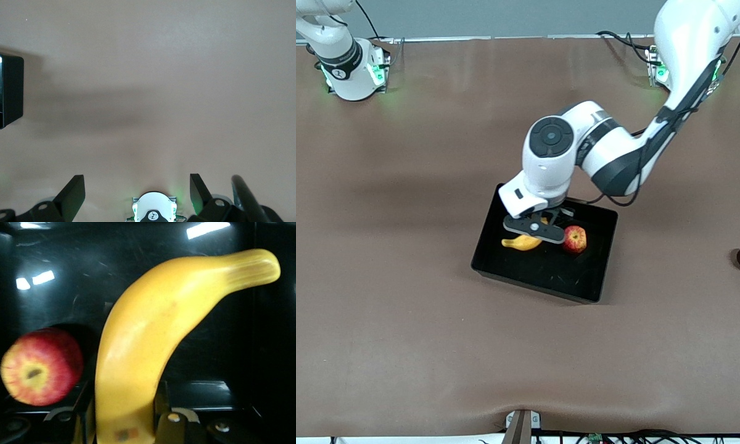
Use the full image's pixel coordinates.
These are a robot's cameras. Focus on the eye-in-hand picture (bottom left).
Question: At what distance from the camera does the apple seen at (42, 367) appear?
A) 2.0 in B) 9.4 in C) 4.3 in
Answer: B) 9.4 in

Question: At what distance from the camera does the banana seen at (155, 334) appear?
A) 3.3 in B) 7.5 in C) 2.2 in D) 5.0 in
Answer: D) 5.0 in

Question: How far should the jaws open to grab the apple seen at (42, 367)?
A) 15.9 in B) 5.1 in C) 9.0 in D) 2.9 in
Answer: D) 2.9 in

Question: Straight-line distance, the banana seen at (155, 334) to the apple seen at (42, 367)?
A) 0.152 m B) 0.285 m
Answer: A) 0.152 m

